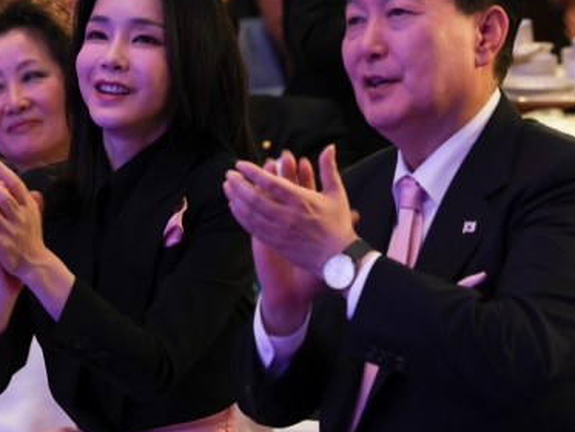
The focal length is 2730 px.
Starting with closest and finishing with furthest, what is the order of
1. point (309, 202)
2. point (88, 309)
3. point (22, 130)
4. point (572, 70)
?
1. point (309, 202)
2. point (88, 309)
3. point (22, 130)
4. point (572, 70)

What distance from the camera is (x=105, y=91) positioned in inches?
150

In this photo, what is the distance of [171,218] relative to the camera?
378 cm

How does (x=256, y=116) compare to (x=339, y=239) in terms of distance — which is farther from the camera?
(x=256, y=116)

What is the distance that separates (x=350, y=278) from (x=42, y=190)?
4.11 feet

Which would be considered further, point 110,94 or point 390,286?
point 110,94

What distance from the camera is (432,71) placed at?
3.18 m

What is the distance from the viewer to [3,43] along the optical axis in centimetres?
496

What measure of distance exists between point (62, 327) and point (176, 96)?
1.89 ft

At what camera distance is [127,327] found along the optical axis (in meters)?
3.48

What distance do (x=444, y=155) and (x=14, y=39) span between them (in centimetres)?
183

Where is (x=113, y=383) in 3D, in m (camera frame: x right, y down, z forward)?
(-0.23, 0.22, 3.62)

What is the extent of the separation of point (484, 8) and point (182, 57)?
0.69 m

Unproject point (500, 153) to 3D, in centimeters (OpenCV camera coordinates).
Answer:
(25, -7, 322)

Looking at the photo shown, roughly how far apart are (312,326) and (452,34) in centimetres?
43

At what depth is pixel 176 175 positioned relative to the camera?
387 cm

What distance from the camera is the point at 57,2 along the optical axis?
5.22 m

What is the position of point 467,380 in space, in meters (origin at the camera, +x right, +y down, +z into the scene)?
(0.19, 0.17, 2.83)

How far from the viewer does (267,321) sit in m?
3.22

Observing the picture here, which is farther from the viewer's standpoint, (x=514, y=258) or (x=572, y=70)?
(x=572, y=70)

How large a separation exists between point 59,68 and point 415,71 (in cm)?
190

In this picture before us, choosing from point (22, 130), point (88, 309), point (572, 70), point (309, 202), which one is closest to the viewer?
point (309, 202)

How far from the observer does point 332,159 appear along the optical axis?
2.86 metres
